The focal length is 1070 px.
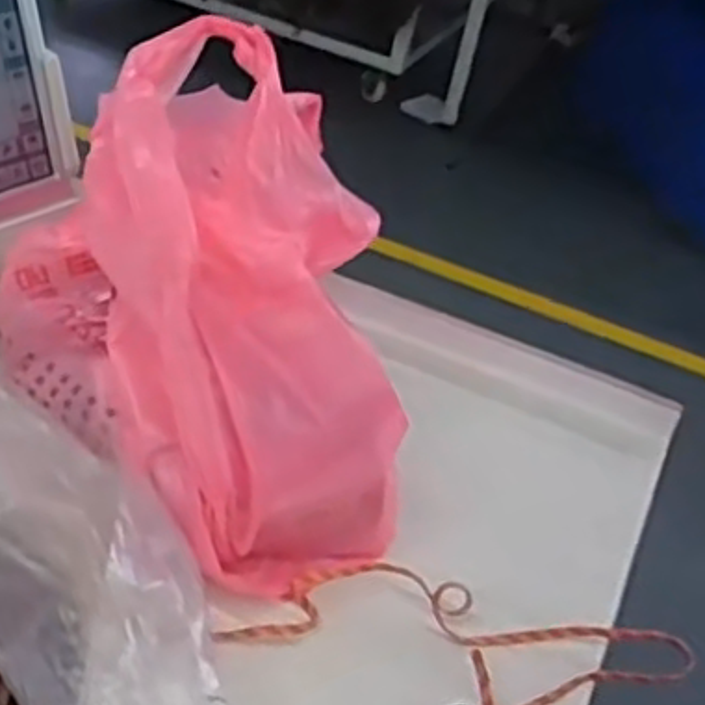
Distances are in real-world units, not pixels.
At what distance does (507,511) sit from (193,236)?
0.228 meters

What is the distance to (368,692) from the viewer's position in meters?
0.490

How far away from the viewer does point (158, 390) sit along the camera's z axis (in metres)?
0.490

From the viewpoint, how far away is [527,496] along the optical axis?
596 mm

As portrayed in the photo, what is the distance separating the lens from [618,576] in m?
0.576

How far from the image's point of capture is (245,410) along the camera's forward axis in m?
0.486

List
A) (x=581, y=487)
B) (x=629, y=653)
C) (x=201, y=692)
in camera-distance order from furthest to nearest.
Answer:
(x=581, y=487) → (x=629, y=653) → (x=201, y=692)

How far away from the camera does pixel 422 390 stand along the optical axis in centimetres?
64.5

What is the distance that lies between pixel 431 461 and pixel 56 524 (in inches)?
8.94

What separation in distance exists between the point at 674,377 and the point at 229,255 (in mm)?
2014

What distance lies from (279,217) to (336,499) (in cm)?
14.4

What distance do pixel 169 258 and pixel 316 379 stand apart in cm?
8.7

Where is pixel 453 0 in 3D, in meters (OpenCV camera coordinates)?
(0.253, -0.894, 2.734)

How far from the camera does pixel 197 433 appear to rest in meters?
0.481

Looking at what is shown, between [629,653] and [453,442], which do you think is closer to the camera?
[629,653]

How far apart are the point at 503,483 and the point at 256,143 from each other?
22.8 cm

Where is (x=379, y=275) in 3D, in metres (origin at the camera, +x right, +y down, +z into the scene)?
(0.052, -0.161, 2.245)

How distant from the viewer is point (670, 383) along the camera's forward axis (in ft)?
7.833

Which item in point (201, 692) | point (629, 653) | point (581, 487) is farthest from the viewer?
point (581, 487)

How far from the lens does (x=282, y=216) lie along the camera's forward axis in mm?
543

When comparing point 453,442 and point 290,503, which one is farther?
point 453,442

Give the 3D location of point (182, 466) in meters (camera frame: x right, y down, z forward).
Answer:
(-0.078, 0.052, 0.484)

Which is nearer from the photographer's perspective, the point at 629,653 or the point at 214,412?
the point at 214,412
